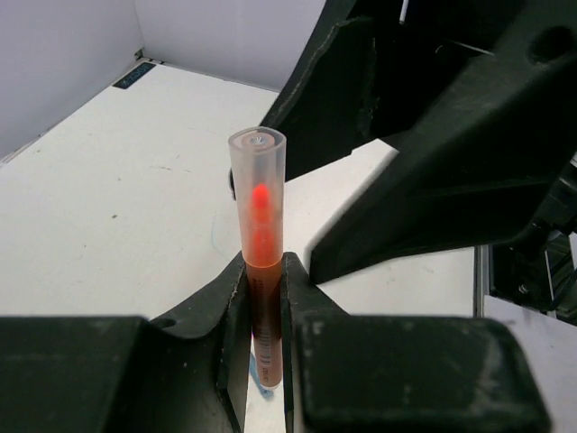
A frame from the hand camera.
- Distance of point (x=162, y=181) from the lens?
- around 532 millimeters
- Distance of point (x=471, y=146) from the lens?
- around 85 millimeters
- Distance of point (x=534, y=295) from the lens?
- around 435 millimeters
